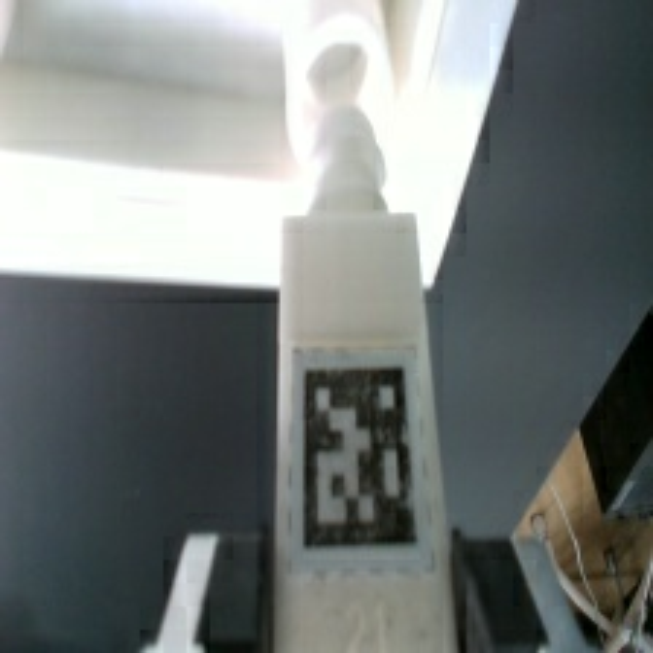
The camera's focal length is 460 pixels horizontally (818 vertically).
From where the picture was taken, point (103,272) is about 160 millimetres away.
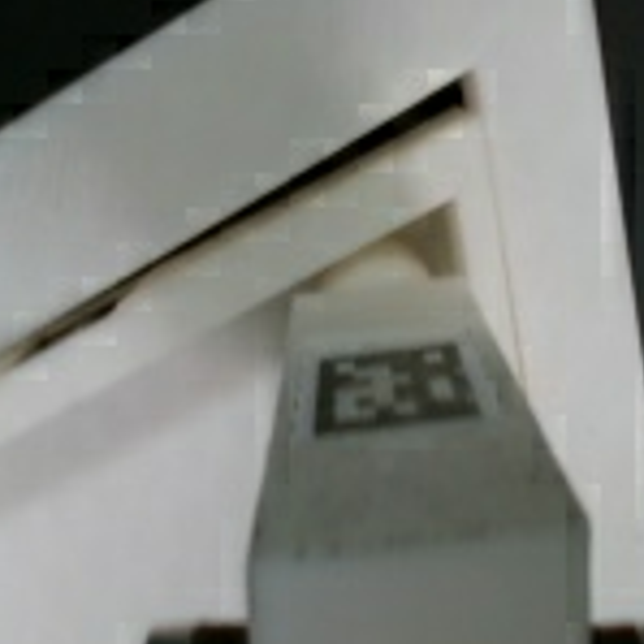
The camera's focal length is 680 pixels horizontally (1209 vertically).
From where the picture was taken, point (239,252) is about 125 millimetres away.
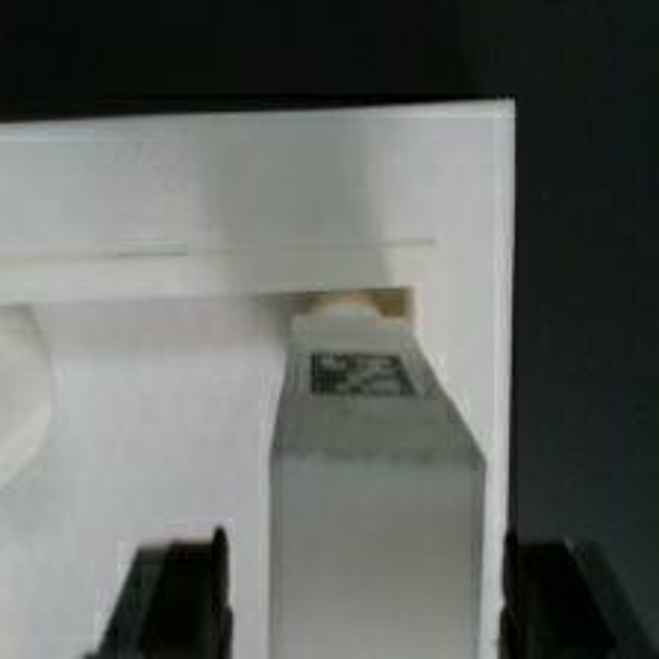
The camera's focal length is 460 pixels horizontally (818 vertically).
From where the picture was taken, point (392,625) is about 73 millimetres away.
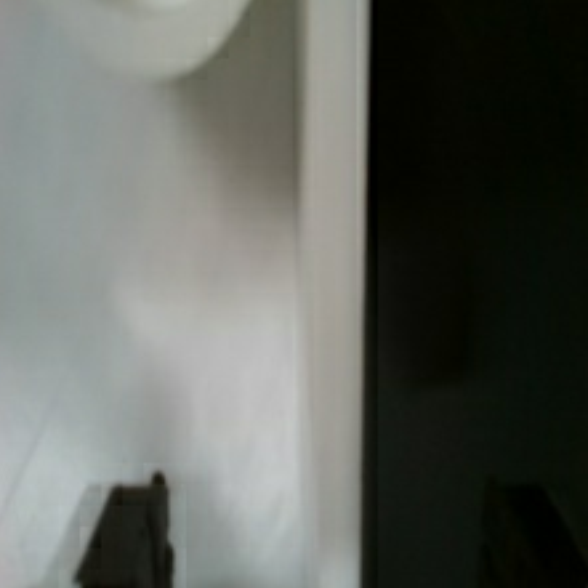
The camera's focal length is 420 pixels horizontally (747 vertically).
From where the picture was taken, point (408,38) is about 85 millimetres away.
